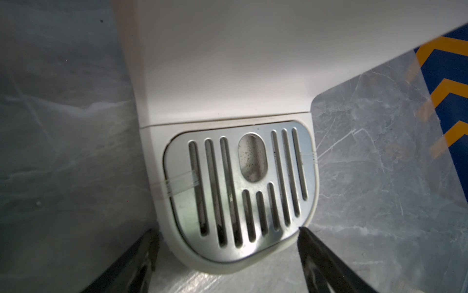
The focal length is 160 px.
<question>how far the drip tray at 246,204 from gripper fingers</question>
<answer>2.0 cm</answer>
